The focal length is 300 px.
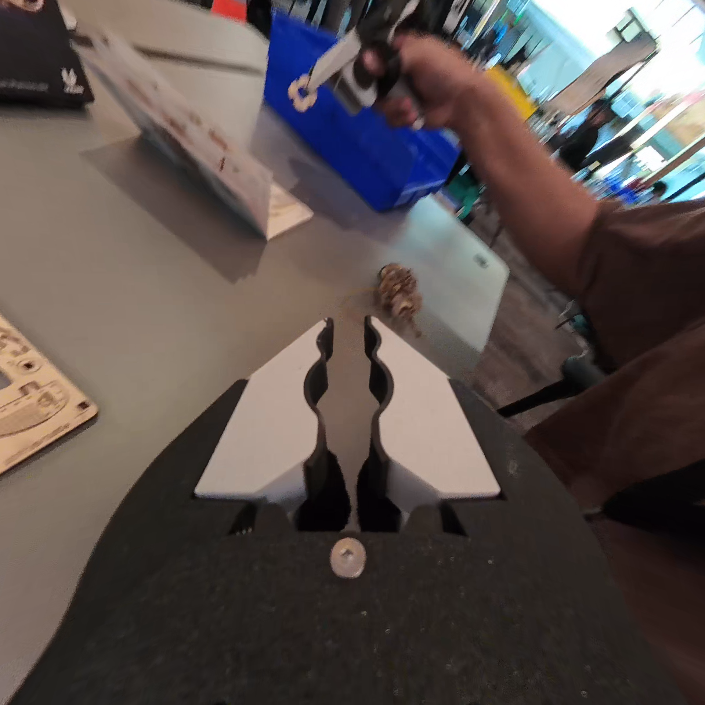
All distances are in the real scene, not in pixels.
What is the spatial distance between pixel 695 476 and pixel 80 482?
0.378m

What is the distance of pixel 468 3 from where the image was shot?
6.513ft

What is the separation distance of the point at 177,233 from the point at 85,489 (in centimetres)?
20.5

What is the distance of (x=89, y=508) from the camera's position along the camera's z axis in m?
0.147

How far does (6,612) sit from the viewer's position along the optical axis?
121mm

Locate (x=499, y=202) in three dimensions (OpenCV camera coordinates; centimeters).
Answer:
(18.4, -18.7, 36.9)

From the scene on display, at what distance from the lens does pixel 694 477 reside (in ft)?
0.668

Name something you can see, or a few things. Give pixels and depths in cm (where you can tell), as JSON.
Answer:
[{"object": "wooden model assembly", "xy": [398, 295], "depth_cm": 31.1}, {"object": "flower-shaped wooden gear", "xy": [302, 95]}, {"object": "grey table", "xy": [126, 297], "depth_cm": 20.9}]

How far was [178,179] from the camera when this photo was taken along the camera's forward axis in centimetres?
29.3

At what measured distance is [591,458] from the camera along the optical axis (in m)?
0.292

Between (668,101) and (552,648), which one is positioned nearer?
(552,648)

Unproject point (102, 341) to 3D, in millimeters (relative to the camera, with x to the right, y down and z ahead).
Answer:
(-158, -7, 188)

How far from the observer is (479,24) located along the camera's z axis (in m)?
3.928

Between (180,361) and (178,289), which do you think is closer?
(180,361)

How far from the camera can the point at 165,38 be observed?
0.423 m

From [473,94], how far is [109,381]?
17.37 inches

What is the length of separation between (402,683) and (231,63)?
28.18 inches

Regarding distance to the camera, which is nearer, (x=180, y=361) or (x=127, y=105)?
(x=180, y=361)
